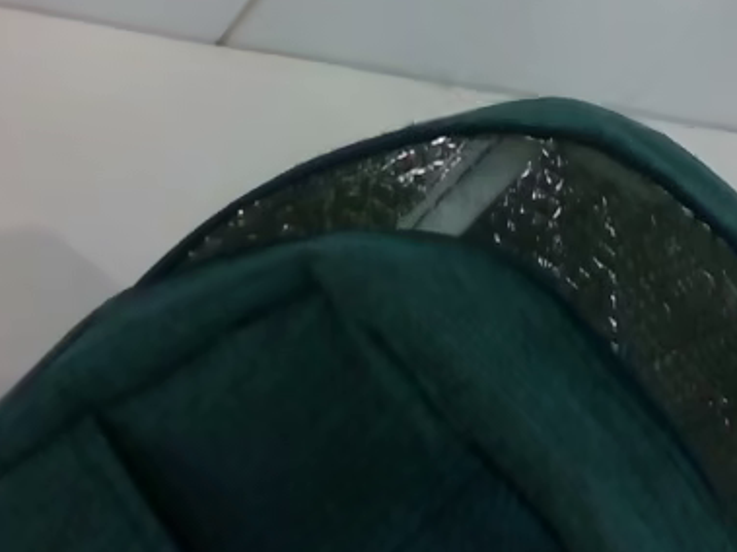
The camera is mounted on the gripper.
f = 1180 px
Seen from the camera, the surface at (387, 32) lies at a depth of 48.1 cm.
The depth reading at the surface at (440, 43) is 50.1 cm.
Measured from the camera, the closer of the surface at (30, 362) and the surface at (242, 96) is the surface at (30, 362).
